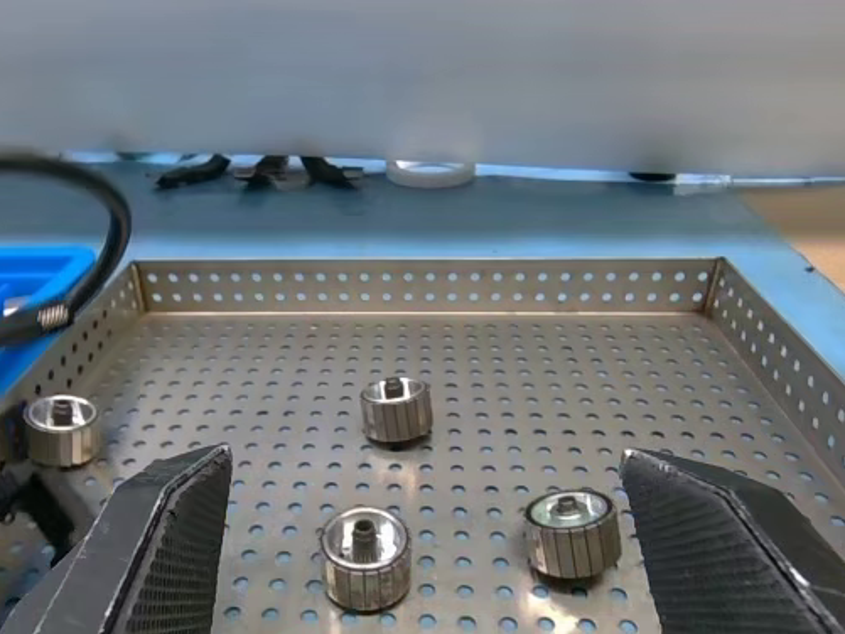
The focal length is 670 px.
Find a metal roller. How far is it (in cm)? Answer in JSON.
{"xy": [570, 526], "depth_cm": 25.3}
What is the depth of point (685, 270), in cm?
43.9
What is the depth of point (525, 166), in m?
0.72
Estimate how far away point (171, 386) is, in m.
0.40
